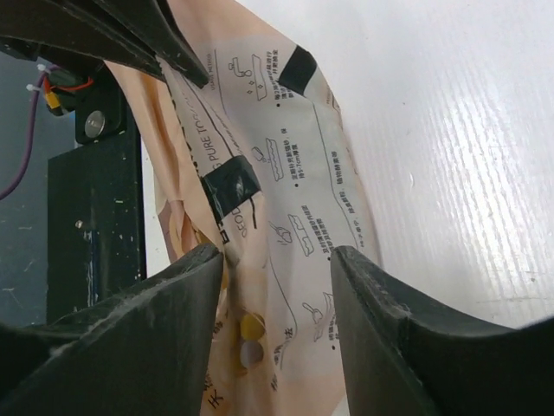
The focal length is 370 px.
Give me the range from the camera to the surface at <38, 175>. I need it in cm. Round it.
44 centimeters
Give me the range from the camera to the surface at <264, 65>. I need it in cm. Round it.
20 centimeters
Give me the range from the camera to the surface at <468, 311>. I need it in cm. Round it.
23 centimeters
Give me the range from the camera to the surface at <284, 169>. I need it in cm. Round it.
18 centimeters
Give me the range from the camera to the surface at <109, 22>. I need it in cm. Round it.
14 centimeters
